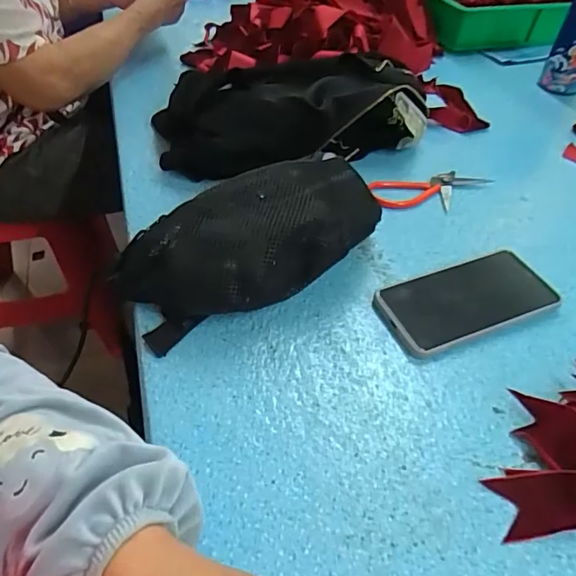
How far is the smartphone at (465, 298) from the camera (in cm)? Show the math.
Edge pixels: (389, 327), (541, 277)
Real size across the view ≈ 15.1 cm
Apparent size = √((541 − 389)² + (327 − 277)²) = 160 px
Focal length ≈ 490 px
Distance = focal length × real size / apparent size = 490 × 15.1 / 160 = 46.2 cm
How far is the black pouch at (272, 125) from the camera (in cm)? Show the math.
Edge pixels: (152, 128), (426, 97)
Real size across the view ≈ 36.1 cm
Apparent size = √((426 − 152)² + (128 − 97)²) = 276 px
Distance = focal length × real size / apparent size = 490 × 36.1 / 276 = 64.1 cm
